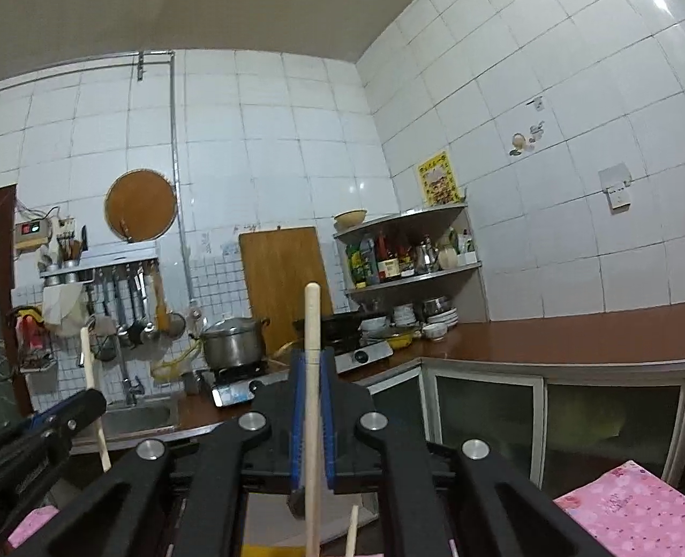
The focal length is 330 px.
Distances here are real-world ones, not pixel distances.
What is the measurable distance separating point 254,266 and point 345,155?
0.933m

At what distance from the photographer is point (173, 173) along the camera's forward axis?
1428mm

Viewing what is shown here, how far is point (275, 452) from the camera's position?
0.228 feet

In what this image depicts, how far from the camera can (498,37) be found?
3.839ft

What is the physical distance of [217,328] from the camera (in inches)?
44.46

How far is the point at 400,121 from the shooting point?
1.929 meters

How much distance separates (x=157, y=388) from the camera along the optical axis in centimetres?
124.2

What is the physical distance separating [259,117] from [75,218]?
3.807 ft

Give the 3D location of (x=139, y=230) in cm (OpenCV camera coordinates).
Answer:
(-93.3, -22.2, 130.8)

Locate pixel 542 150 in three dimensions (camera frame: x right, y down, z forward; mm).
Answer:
(908, -553, 1197)

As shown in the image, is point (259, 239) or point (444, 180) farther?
point (444, 180)

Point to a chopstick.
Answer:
(313, 429)

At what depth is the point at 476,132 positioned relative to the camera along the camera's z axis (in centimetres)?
148.4

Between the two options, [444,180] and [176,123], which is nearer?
[176,123]

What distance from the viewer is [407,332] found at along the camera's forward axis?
1.524 meters

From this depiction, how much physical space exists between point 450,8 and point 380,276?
1.608 meters

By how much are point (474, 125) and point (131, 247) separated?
1.779 metres

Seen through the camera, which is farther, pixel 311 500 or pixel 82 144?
pixel 82 144
